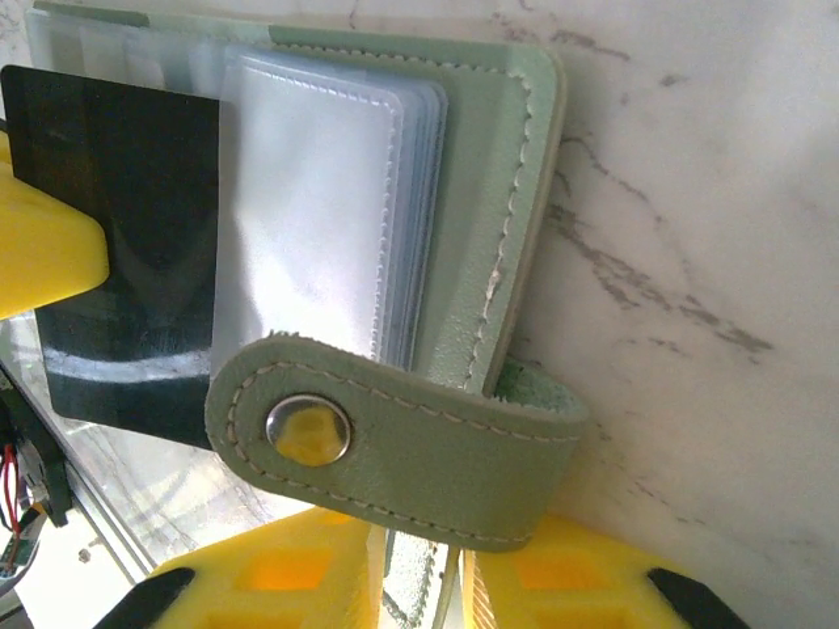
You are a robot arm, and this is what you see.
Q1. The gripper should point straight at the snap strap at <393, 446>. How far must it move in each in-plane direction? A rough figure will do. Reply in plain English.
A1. Needs 0 centimetres to the left and 3 centimetres up to point at the snap strap at <393, 446>.

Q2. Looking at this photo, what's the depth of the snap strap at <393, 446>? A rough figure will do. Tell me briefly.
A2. Close to 6 centimetres.

